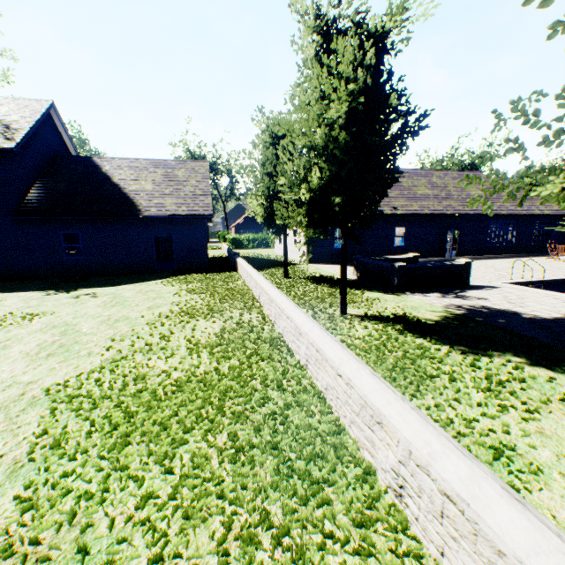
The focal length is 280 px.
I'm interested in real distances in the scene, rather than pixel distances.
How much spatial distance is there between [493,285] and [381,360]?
9725 millimetres

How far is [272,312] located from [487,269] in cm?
1493

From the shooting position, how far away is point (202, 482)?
277 cm

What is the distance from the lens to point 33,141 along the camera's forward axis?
17.6 metres

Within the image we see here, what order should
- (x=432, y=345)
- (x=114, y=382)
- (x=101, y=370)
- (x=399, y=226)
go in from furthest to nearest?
1. (x=399, y=226)
2. (x=432, y=345)
3. (x=101, y=370)
4. (x=114, y=382)

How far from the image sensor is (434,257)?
902 inches

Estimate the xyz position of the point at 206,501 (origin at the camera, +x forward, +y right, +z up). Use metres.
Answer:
(2.54, -0.69, -1.97)

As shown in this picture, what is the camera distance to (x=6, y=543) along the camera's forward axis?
2227 mm

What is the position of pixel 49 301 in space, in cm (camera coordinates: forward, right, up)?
(1045, -860, -70)

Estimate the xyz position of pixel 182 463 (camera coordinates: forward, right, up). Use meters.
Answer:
(3.04, -1.08, -1.95)

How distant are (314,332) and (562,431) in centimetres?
325

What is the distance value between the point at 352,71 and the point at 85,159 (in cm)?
2103

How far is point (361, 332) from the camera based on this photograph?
22.3ft

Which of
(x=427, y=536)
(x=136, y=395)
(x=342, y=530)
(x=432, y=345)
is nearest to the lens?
(x=427, y=536)

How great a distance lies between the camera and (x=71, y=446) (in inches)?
128

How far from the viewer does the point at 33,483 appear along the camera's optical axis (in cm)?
279

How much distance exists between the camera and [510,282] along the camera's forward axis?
40.1 feet

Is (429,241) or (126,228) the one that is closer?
(126,228)

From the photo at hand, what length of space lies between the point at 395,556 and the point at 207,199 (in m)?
19.3

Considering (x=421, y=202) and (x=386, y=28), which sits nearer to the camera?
(x=386, y=28)

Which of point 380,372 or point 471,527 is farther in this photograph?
point 380,372

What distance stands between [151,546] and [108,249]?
18116 mm

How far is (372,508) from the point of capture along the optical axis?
250 cm
